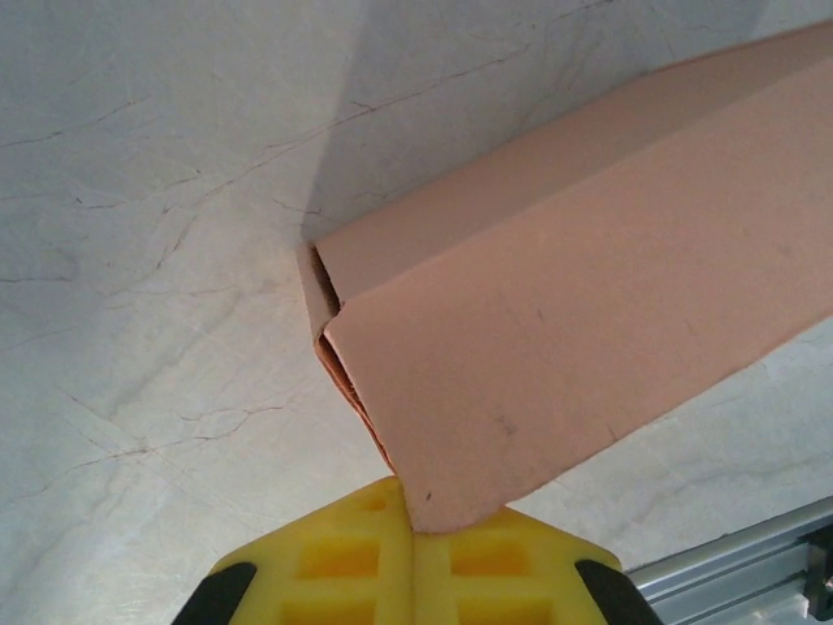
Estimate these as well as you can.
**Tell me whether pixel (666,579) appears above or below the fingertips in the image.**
Pixel (666,579) appears below the fingertips in the image.

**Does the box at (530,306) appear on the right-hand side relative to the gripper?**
yes

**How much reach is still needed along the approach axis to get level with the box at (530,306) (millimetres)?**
15 millimetres ahead.

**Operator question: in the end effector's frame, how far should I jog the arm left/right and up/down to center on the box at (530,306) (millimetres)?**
You'd move 21 millimetres right and 33 millimetres up.

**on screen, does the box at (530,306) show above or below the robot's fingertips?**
The box at (530,306) appears above the robot's fingertips in the image.

